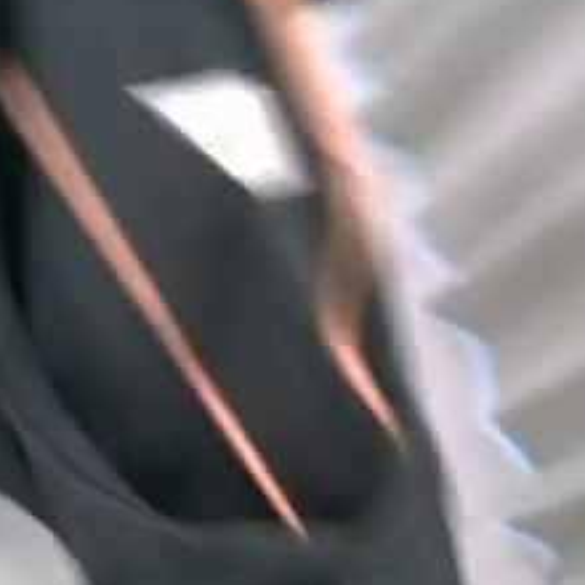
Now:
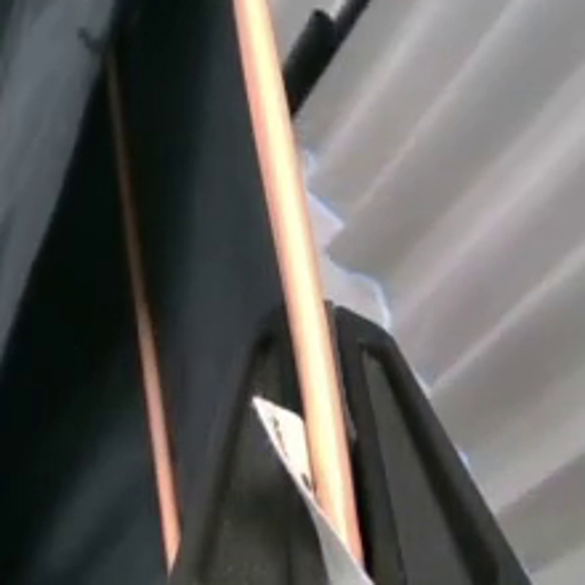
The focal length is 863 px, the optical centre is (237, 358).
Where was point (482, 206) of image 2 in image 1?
[535, 78]
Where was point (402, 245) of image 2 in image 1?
[442, 117]
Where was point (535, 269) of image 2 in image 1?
out of view
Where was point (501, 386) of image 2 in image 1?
[533, 276]
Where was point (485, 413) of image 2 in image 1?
[513, 302]
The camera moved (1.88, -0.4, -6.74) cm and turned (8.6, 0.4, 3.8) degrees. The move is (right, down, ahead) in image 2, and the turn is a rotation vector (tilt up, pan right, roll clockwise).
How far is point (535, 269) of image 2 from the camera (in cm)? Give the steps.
Same point in image 1: out of view, so can't triangulate
Depth ≈ 145.8 cm
